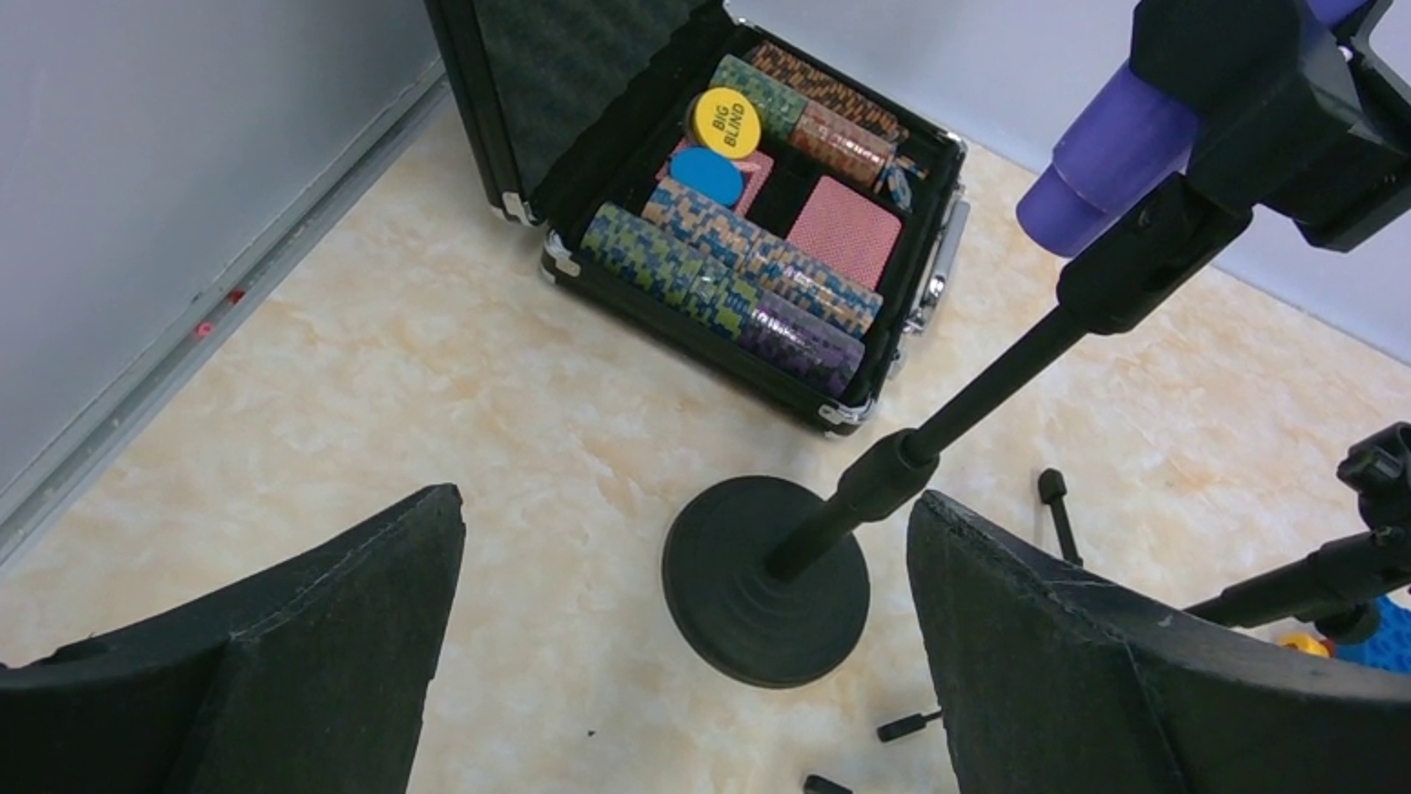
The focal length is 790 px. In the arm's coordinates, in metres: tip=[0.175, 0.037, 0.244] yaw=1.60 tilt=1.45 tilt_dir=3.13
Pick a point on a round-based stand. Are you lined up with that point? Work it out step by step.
Round-based stand: pixel (769, 627)
Spot straight below the gripper: (522, 735)
Error right in the picture ≈ 0.111 m
Error up in the picture ≈ 0.052 m
Picture right, in the arm's axes = (cos(yaw), sin(yaw)) = (cos(1.60), sin(1.60)) = (-0.029, 1.000)
Picture up, in the arm's axes = (-sin(yaw), cos(yaw)) = (-1.000, -0.029)
Move = error right · picture right + error up · picture up = 0.111 · (-0.029, 1.000) + 0.052 · (-1.000, -0.029) = (-0.055, 0.109) m
New position = tip + move = (0.175, 0.037) + (-0.055, 0.109) = (0.120, 0.146) m
Length of the move = √((-0.055)² + 0.109²) = 0.122 m
Lined up (within 0.02 m)? 0.122 ≥ 0.02, so no
